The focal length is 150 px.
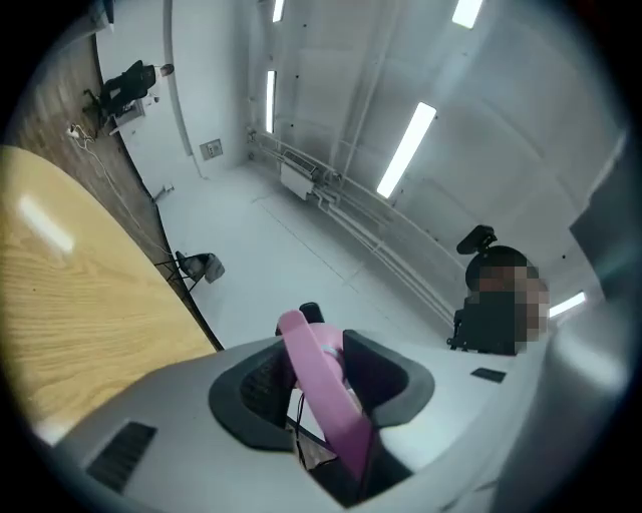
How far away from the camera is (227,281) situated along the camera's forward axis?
8.287 feet

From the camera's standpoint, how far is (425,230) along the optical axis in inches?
107.87

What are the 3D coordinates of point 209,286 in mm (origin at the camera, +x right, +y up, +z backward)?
(-2052, -594, -2407)

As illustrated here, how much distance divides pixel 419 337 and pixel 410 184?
3004 mm

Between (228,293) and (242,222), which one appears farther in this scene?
(242,222)

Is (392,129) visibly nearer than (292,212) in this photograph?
Yes

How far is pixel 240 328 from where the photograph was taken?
2188 millimetres

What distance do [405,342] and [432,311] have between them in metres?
1.058

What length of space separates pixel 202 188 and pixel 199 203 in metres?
0.684

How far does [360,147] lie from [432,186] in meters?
1.551

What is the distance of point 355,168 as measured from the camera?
294.7cm

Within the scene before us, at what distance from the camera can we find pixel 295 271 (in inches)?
112.64

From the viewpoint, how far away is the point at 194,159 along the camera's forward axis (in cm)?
315.6

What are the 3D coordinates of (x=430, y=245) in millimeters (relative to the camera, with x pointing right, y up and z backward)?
(2299, 168, -2753)

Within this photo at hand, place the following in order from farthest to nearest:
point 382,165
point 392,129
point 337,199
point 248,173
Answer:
point 248,173 > point 337,199 > point 382,165 > point 392,129

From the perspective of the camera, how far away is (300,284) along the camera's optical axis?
2.749m

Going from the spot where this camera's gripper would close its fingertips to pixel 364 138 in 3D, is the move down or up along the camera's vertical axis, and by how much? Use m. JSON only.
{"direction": "up", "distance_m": 2.248}

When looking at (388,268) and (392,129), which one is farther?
(388,268)

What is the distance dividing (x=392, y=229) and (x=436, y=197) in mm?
1103

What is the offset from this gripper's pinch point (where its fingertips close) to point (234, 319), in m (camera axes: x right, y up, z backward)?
(-1.454, -1.044, -2.126)

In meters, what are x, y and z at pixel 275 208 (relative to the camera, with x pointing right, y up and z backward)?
(-1.109, 1.116, -3.571)

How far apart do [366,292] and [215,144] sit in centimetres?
558.7

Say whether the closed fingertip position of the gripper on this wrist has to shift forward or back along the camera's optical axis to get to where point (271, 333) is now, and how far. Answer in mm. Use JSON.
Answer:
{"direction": "forward", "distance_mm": 2135}

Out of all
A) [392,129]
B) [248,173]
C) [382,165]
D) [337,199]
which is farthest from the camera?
[248,173]

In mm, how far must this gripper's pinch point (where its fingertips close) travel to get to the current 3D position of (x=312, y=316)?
124

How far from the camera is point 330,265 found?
3.042m

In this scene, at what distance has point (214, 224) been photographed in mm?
3053
